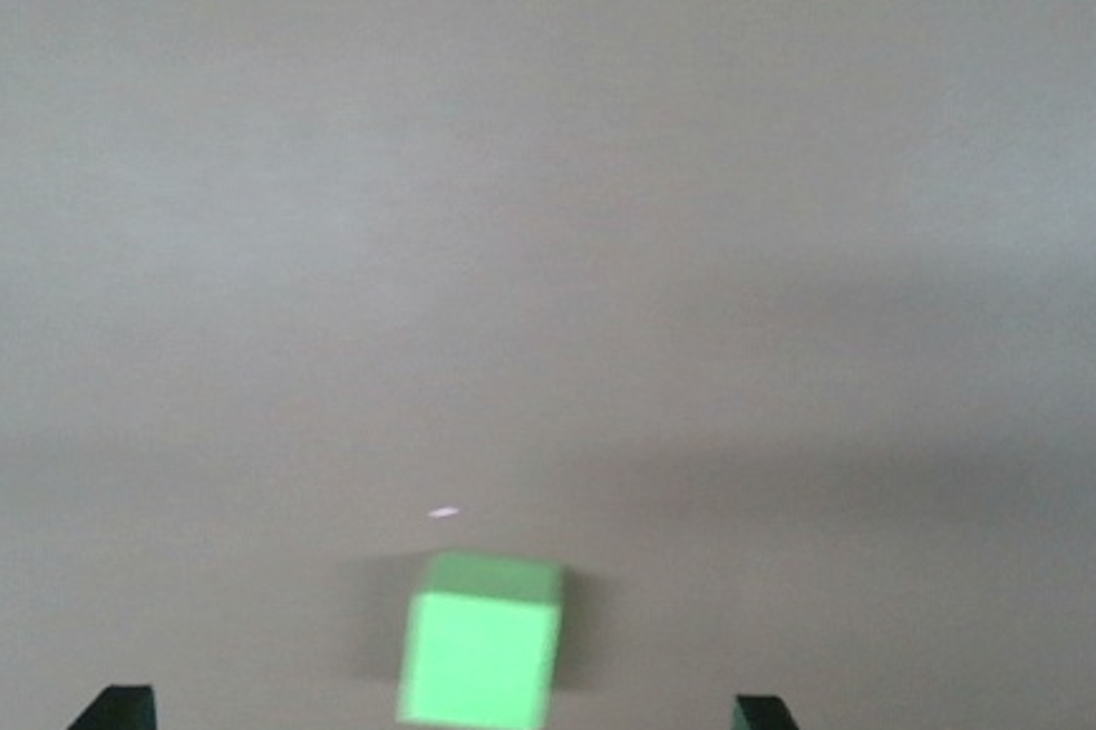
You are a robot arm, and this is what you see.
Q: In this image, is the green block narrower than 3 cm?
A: no
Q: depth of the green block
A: 42.4 cm
